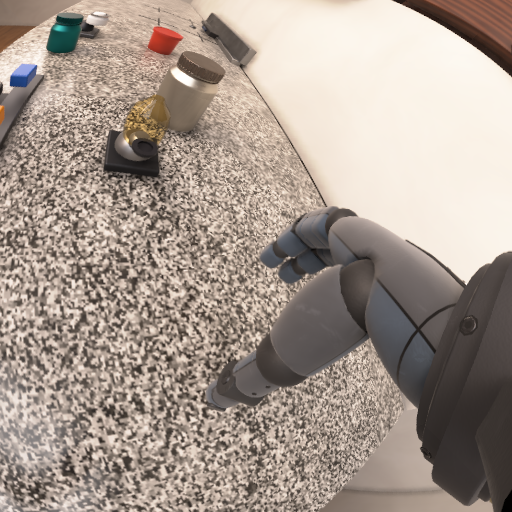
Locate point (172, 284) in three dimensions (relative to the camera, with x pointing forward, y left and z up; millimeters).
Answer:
(264, 93, -32)

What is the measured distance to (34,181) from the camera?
0.201 metres

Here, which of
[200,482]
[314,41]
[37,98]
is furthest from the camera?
[314,41]

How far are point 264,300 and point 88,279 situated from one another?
0.222m

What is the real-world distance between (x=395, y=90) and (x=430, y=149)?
18.4 centimetres

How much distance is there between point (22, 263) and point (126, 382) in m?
0.153

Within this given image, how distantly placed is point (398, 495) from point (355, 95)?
161.0 centimetres

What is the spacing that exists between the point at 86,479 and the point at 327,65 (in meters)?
0.978

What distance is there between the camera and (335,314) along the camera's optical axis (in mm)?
68

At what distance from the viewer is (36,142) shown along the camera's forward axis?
216 mm

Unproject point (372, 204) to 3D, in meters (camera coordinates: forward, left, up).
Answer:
(0.523, -0.269, 0.119)

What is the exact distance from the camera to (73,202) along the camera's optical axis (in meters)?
0.227

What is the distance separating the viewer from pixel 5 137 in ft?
0.590

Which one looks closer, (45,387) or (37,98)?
(45,387)

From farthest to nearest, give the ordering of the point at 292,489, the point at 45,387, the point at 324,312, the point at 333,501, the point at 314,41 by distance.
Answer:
1. the point at 333,501
2. the point at 314,41
3. the point at 292,489
4. the point at 45,387
5. the point at 324,312

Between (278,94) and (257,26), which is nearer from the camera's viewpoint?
(278,94)

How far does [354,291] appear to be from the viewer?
6.7 centimetres

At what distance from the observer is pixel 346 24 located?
0.510m

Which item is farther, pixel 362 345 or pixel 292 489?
pixel 362 345

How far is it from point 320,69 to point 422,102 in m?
0.360

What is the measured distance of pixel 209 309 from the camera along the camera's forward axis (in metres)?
0.277

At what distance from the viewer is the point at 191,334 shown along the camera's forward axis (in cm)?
24.9

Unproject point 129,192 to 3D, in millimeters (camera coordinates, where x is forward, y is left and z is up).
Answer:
(283, 162, 81)
